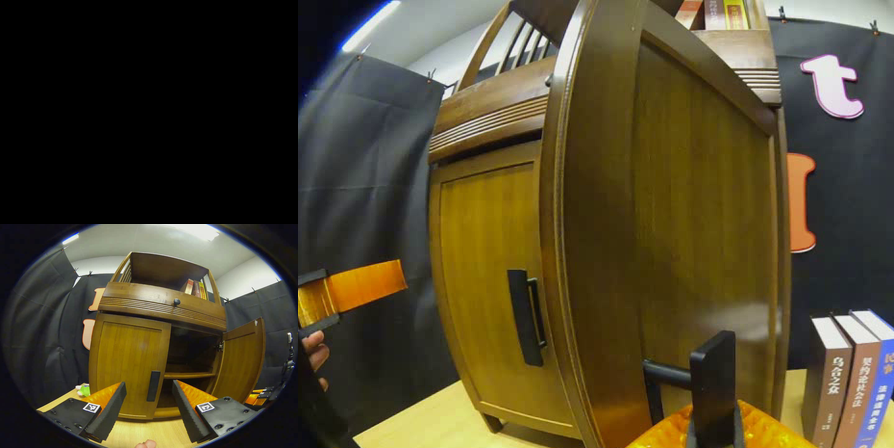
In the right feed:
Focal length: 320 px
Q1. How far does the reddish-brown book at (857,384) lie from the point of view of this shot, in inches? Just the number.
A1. 10.8

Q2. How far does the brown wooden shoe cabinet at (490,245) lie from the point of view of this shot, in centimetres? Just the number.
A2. 46.3

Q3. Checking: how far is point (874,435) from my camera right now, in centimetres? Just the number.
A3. 23.7

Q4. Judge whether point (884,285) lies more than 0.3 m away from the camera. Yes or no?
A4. Yes

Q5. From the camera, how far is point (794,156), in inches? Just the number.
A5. 30.5

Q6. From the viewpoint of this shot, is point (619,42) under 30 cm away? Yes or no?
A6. Yes

